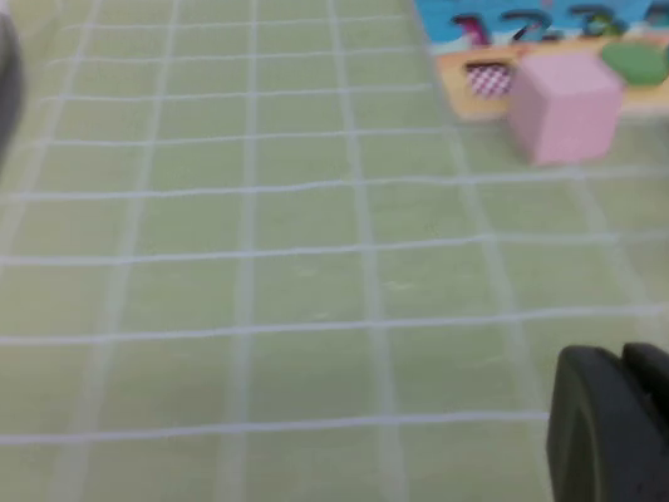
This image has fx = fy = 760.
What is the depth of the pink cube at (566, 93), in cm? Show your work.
Actual size: about 5.0 cm
Endpoints: (566, 53), (566, 162)
Size in pixels = 162 - 53 = 109 px
Distance = focal length * actual size / size in pixels = 760 * 5.0 / 109 = 34.9 cm
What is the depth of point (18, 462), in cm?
22.8
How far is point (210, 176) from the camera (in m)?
0.339
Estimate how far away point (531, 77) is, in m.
0.335
